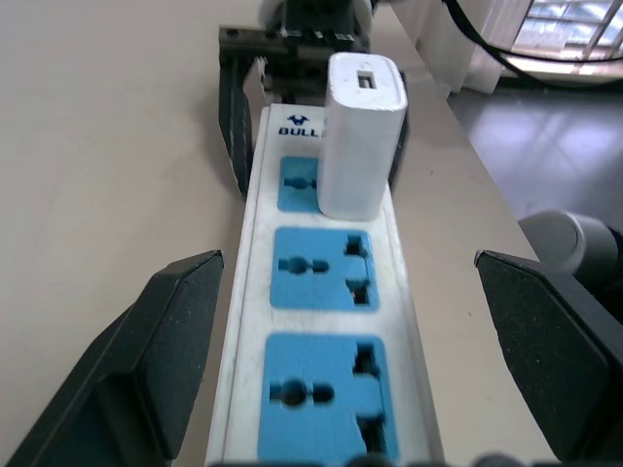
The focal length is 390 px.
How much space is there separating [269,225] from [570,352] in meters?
0.10

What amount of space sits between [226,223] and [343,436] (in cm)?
12.8

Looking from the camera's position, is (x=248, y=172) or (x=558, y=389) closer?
(x=558, y=389)

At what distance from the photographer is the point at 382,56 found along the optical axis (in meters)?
0.14

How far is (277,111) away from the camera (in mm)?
193

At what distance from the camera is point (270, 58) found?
0.20m

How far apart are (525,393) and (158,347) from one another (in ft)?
0.24

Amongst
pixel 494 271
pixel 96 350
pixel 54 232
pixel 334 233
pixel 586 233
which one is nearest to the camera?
pixel 96 350

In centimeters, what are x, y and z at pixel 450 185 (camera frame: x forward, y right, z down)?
(23.1, 8.3, -2.9)

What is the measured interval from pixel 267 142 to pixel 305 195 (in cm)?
4.0

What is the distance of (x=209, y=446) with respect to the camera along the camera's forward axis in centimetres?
9.3

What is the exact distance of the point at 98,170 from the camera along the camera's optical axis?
21.7 cm

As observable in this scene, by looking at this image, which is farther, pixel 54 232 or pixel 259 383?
pixel 54 232

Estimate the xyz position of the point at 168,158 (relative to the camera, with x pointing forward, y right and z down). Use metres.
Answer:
(0.228, -0.085, -0.045)

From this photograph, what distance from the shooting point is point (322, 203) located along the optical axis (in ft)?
0.47

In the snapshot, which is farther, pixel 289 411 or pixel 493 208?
pixel 493 208

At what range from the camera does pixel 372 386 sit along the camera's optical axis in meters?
0.10

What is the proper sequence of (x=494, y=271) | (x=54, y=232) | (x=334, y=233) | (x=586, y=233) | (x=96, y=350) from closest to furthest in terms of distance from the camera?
1. (x=96, y=350)
2. (x=494, y=271)
3. (x=334, y=233)
4. (x=54, y=232)
5. (x=586, y=233)

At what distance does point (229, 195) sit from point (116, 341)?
15.3 centimetres

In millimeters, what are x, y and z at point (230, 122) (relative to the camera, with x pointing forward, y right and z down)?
(196, -42, -57)

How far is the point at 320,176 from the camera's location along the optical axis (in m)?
0.14

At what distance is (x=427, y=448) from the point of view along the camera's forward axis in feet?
0.31

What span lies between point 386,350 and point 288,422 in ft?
0.11
